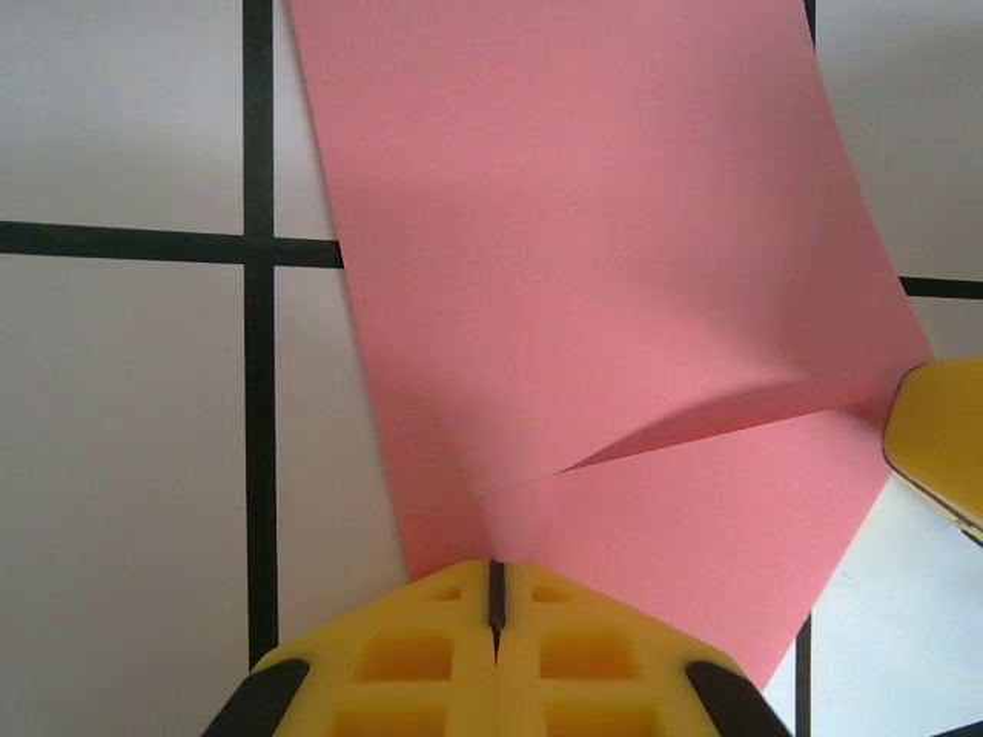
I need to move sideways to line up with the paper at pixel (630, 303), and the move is one inch to the right.
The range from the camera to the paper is four inches.
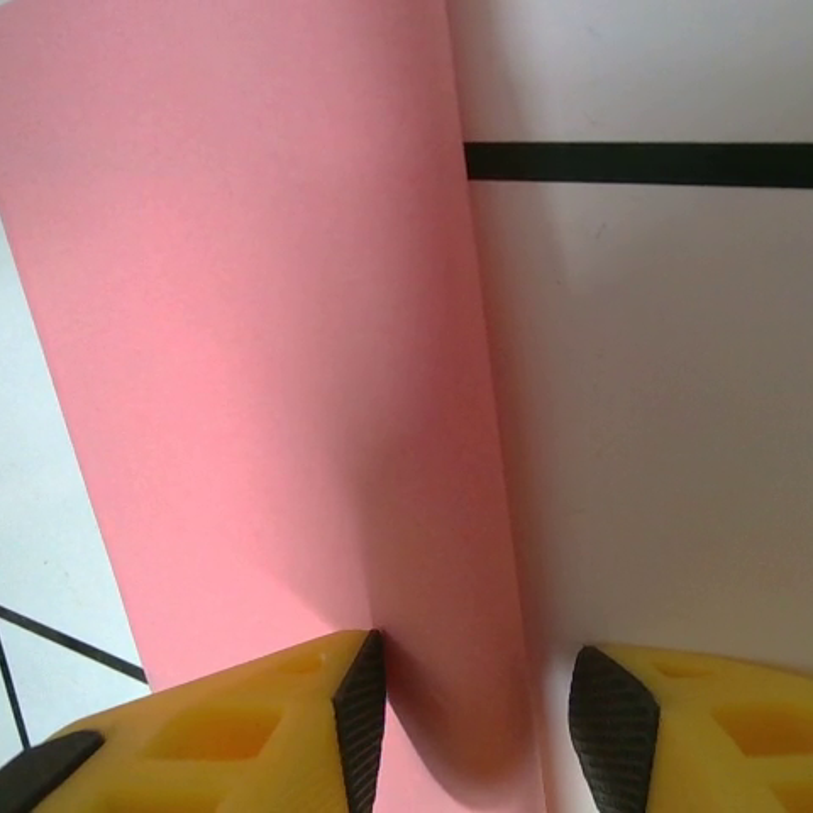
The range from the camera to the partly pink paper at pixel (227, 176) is three inches.
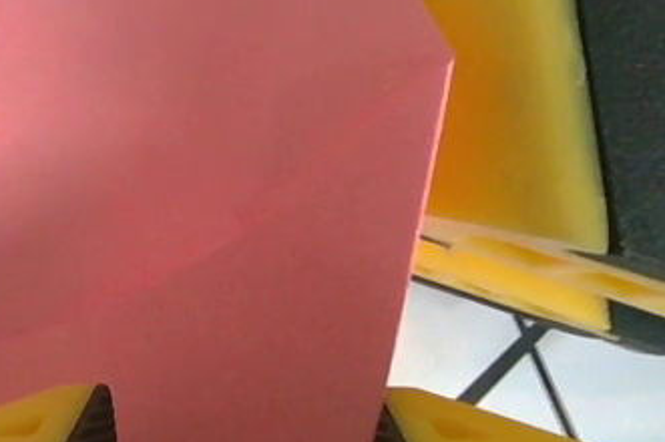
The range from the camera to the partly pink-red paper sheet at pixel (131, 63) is five inches.
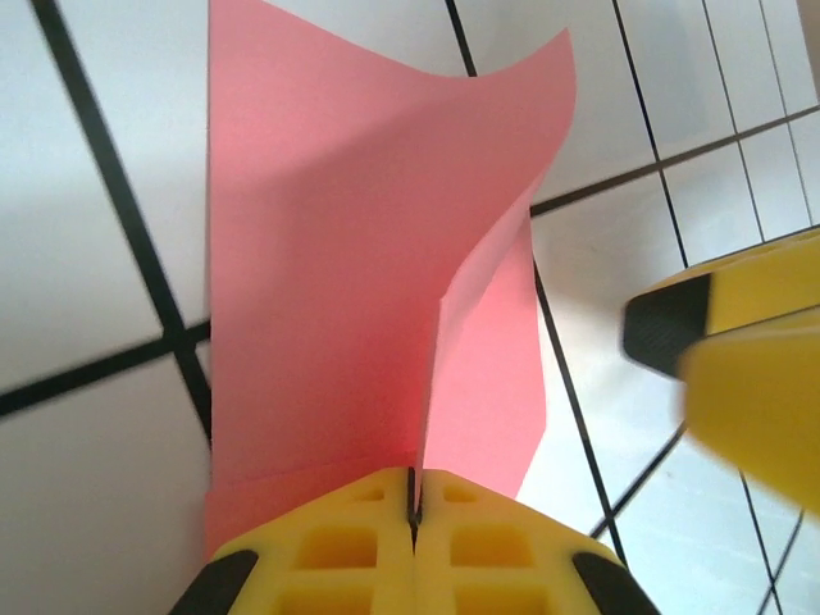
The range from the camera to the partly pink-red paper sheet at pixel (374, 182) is five inches.
